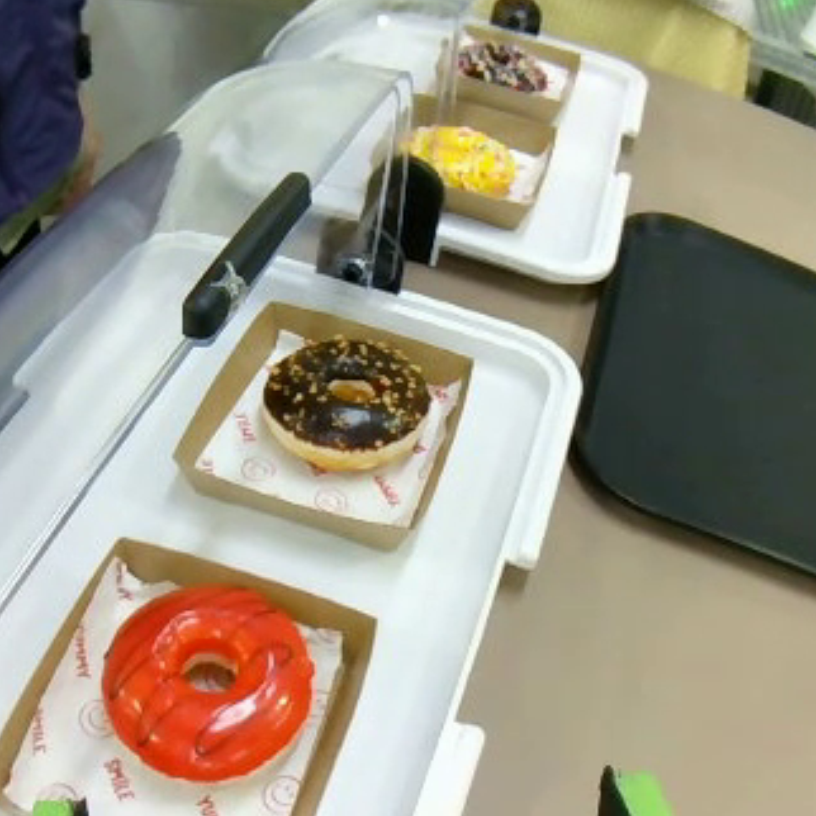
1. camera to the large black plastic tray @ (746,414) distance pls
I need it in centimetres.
That's 56.4 centimetres.
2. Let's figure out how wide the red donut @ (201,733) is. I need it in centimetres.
roughly 8.8 centimetres
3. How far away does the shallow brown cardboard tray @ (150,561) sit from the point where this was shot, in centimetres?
Looks like 43.2 centimetres.
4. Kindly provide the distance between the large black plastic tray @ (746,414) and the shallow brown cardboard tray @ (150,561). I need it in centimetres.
approx 41.0 centimetres
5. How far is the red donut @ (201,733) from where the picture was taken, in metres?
Roughly 0.367 metres.
